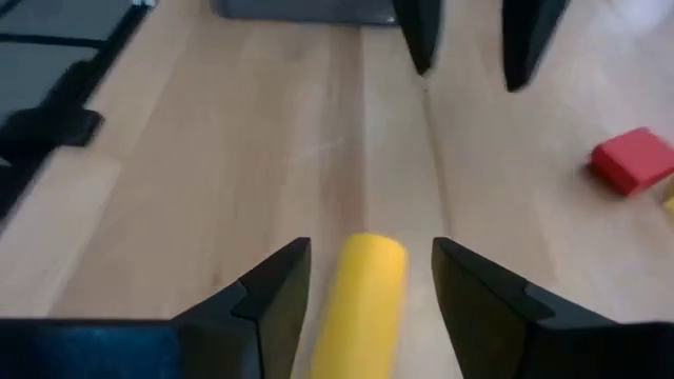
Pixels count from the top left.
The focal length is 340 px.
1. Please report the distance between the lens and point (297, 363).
14.0cm
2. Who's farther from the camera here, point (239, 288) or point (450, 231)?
Point (450, 231)
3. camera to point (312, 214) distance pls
18.0cm
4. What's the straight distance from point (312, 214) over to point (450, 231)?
7.2cm
